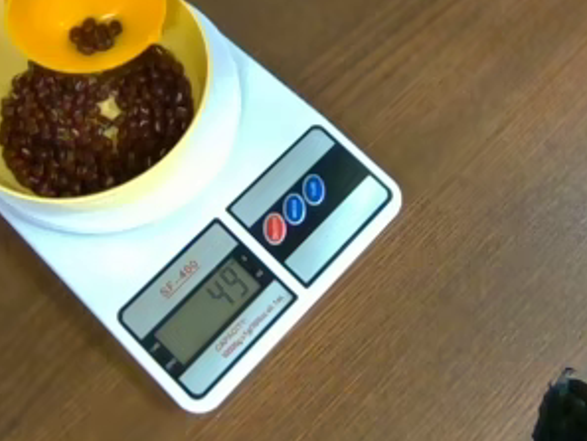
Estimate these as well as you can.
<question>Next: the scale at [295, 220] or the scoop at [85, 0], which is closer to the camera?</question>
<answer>the scoop</answer>
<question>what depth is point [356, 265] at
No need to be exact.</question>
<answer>34 cm</answer>
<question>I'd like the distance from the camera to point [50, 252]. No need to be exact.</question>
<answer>31 cm</answer>
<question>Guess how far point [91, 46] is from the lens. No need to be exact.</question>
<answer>25 cm</answer>
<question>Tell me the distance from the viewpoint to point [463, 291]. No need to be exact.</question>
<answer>33 cm</answer>
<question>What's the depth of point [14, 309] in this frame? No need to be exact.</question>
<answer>32 cm</answer>
